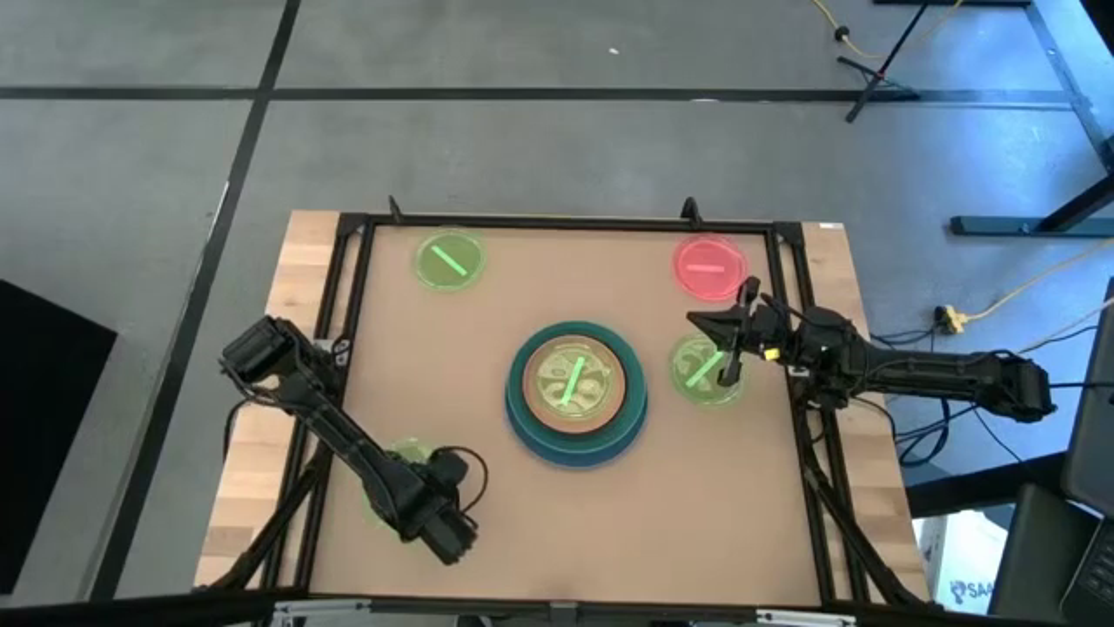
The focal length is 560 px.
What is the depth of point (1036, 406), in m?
0.782
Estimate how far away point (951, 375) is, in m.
0.798
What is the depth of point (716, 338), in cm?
90.9
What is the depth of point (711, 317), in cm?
89.5
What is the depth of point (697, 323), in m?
0.901
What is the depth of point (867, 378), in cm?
85.8
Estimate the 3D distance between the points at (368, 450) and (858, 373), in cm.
71.6
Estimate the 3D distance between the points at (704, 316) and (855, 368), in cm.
23.9
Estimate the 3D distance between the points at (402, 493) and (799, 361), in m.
0.619
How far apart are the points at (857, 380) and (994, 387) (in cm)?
17.3
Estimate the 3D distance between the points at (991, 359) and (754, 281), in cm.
34.0
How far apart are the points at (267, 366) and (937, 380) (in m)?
0.932
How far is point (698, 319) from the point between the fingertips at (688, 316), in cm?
1.9
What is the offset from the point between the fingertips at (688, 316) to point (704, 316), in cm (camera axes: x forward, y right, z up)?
-0.9, 2.3, 0.0
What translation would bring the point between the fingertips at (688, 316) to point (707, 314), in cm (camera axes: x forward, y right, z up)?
-0.9, 2.9, 0.3
